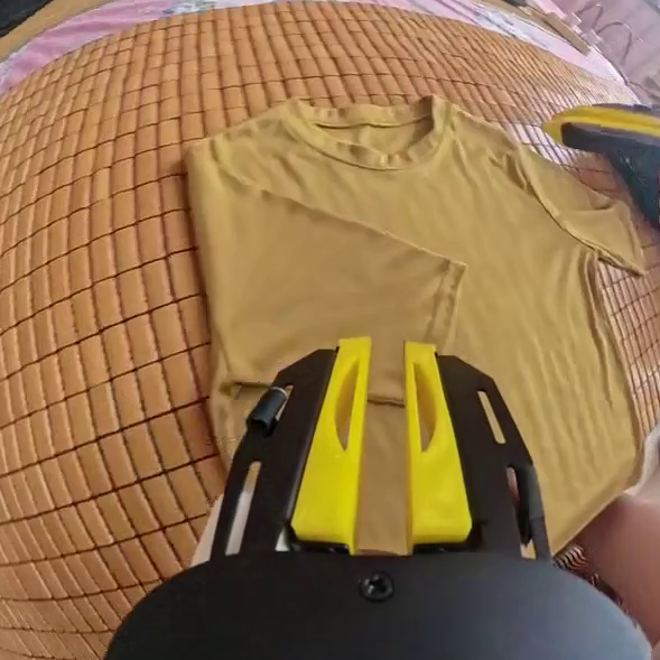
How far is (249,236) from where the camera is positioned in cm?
28.7

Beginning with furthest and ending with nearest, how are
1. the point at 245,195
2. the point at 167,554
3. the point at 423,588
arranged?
the point at 245,195 → the point at 167,554 → the point at 423,588

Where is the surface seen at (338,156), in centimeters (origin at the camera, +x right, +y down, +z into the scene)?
(0.4, -19.0, 31.9)

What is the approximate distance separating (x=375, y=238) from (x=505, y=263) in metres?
0.16

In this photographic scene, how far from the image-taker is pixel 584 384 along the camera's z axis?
1.025 ft

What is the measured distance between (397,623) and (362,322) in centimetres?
25.5

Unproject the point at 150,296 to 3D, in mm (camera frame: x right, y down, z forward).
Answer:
(-161, -30, 262)

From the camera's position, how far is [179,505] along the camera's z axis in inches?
9.02

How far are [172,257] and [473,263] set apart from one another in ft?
1.01

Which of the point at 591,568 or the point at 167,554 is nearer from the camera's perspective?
the point at 167,554

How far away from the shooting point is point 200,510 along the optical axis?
0.23 meters

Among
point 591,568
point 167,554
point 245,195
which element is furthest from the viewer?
point 591,568

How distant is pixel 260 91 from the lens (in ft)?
1.07

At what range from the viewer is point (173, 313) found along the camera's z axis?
0.26 metres

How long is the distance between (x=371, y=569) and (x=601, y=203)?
2.119ft

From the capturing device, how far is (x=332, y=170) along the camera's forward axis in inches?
12.46

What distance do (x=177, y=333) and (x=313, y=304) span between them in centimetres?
12.1

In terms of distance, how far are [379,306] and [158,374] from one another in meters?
0.20

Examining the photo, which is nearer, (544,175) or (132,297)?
(132,297)

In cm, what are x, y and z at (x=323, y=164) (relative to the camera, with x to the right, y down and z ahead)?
(-1.3, -17.7, 31.6)

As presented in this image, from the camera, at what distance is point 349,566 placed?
4.8cm

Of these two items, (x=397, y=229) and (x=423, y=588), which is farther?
(x=397, y=229)

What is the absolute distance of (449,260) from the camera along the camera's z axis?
1.031 feet
